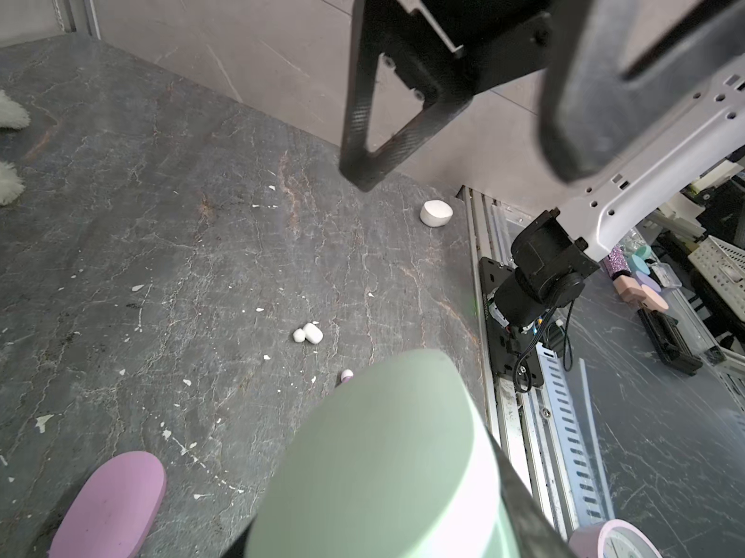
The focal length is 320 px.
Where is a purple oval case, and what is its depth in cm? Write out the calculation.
Position in the image: (110, 515)
Edges: (76, 497), (146, 534)
Apparent span = √((146 - 76)² + (534 - 497)²) = 79 px
Real span ≈ 4.4 cm
Distance from the camera = focal length × real span / apparent span = 320 × 4.4 / 79 = 17.8 cm
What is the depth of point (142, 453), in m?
0.202
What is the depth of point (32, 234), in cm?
28.4
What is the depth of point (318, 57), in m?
0.557
